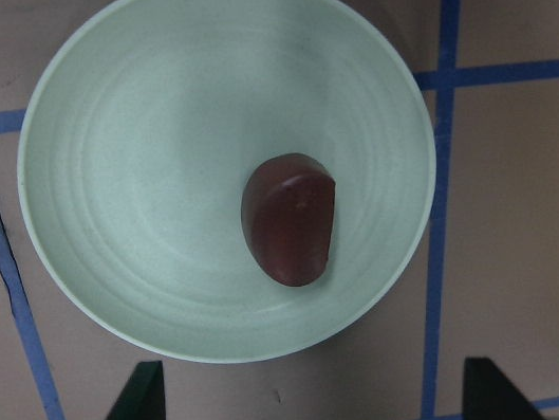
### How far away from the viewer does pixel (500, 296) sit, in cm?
31.3 centimeters, roughly.

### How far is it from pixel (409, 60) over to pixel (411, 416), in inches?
9.5 inches or so.

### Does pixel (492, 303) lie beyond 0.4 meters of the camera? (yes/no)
No.

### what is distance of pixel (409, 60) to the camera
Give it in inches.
That's 9.7 inches.

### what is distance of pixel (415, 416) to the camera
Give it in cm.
34.5 centimeters, roughly.

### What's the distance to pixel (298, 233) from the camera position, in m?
Around 0.229 meters.

